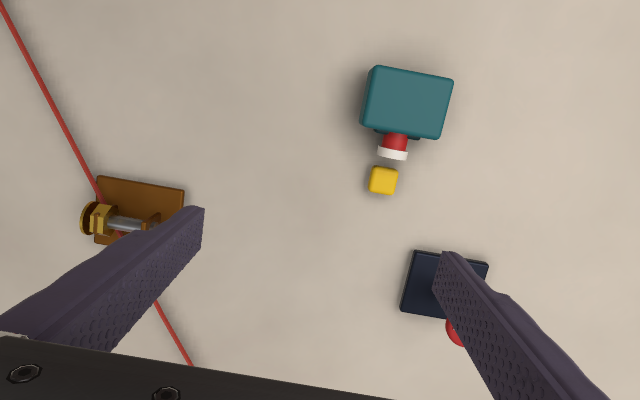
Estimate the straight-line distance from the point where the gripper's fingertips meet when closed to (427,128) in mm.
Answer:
218

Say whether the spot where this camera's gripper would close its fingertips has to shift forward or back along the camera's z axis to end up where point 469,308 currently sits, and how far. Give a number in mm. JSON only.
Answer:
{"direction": "back", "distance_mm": 44}

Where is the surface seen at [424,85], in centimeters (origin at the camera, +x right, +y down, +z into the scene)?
(10.0, -10.9, 36.1)

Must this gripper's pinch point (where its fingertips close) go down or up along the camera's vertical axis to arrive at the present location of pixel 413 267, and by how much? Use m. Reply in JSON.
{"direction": "down", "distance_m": 0.052}

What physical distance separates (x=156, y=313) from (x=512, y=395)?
455mm

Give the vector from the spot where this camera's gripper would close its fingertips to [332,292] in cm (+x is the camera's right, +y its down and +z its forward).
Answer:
(1.5, 8.8, 26.3)

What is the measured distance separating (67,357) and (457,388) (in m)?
0.535

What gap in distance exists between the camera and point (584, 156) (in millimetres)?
425

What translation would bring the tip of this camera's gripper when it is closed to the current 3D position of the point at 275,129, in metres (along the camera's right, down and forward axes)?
(-0.050, -0.106, 0.216)

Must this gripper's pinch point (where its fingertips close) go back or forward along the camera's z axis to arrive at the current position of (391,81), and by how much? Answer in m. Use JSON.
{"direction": "forward", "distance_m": 0.154}

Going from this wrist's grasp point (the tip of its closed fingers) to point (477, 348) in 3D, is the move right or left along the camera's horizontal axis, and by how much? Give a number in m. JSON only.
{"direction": "right", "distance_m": 0.062}

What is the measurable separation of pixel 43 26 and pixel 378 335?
0.518 metres

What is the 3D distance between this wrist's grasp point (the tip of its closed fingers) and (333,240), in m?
0.248

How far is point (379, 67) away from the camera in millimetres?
358

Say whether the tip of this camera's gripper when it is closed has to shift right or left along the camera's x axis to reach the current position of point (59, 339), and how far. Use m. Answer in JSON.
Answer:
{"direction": "left", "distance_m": 0.064}

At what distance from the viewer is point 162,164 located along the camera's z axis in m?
0.434

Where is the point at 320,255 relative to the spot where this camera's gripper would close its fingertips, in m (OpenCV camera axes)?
(0.000, 0.040, 0.251)

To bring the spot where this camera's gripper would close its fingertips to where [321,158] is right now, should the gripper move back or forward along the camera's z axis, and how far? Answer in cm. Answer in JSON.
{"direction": "forward", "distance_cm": 22.3}

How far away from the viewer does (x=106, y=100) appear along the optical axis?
1.370ft

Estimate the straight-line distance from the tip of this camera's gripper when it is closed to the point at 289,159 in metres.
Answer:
0.238
